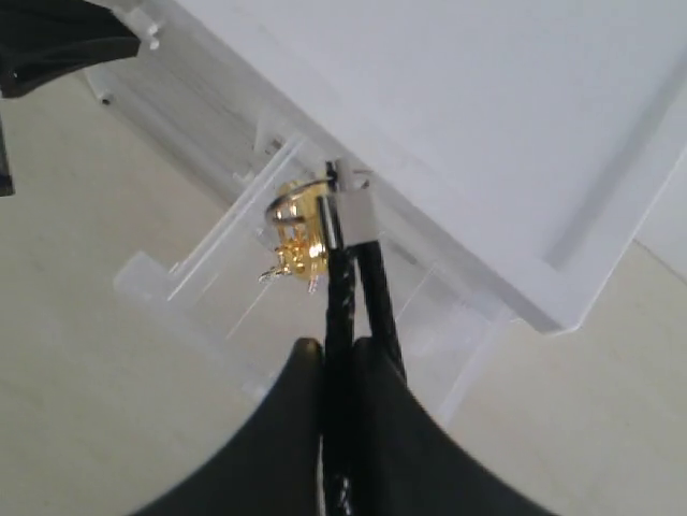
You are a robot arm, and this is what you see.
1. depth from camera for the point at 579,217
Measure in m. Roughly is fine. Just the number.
0.24
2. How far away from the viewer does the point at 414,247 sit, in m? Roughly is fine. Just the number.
0.31
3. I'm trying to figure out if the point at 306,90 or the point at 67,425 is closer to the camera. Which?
point at 306,90
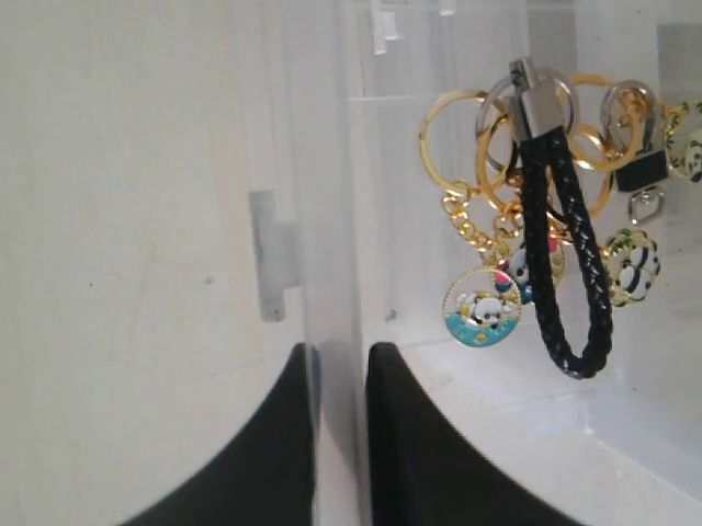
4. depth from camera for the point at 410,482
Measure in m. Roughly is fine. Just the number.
0.07
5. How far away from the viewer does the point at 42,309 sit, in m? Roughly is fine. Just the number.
0.28
